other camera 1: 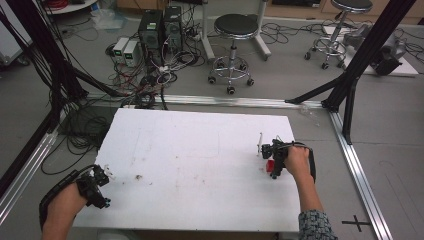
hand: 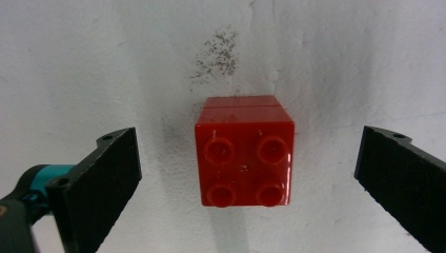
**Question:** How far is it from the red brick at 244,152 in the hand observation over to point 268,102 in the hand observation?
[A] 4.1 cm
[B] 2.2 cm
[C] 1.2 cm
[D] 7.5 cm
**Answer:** B

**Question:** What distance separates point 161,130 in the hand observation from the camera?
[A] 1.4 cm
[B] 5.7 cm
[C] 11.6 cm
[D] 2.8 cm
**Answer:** C

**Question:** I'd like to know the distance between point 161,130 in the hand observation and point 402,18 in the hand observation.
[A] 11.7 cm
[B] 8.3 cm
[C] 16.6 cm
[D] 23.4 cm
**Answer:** A

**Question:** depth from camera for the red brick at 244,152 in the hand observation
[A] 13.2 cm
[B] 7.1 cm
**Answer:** B

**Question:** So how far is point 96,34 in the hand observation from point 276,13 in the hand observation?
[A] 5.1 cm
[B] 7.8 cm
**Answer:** B

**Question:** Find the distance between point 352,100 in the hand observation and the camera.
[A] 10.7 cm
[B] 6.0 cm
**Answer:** A

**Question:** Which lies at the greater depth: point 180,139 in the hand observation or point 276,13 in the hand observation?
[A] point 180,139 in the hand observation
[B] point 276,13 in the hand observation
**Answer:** A

